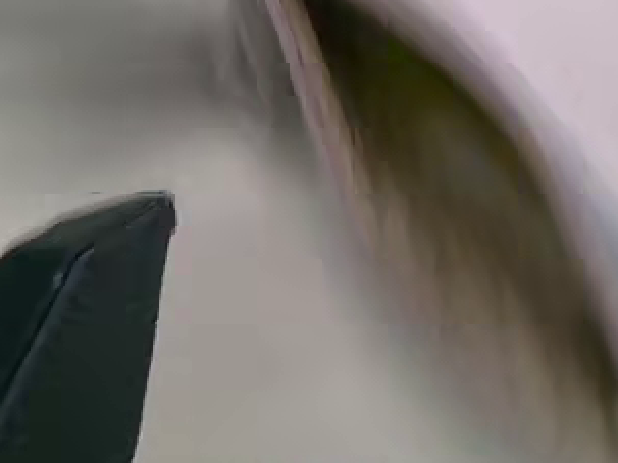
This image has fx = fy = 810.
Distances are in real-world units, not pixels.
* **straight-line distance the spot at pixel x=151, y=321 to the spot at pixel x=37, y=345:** 2.9cm
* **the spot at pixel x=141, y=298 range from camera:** 9.2cm
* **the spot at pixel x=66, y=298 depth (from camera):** 7.3cm
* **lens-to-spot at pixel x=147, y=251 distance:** 9.5cm
